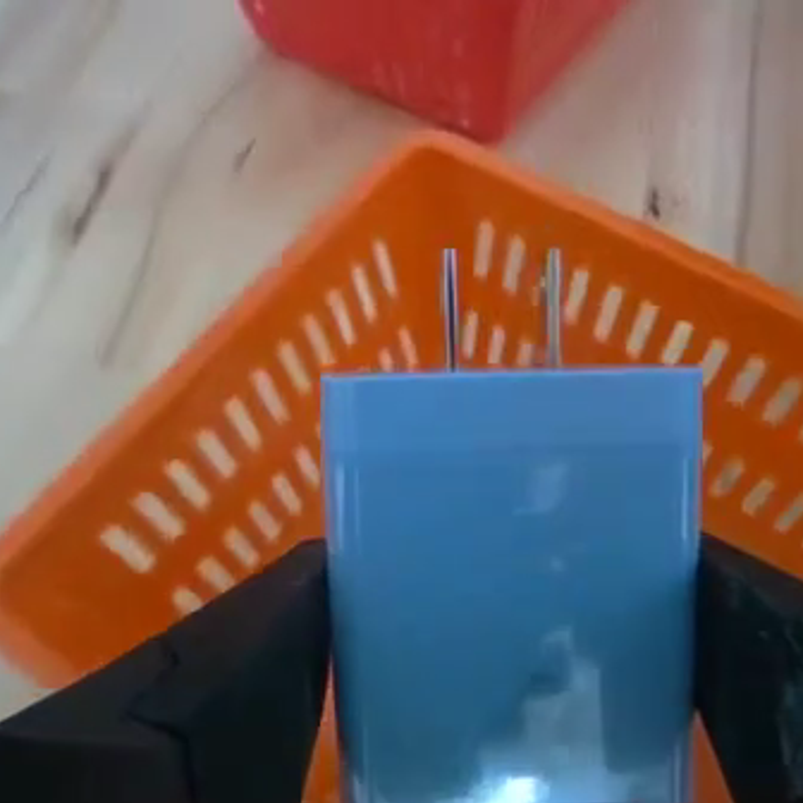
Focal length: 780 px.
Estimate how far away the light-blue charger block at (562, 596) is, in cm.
9.5
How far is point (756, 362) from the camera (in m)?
0.133
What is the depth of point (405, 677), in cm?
9.2
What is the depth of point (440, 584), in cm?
9.1
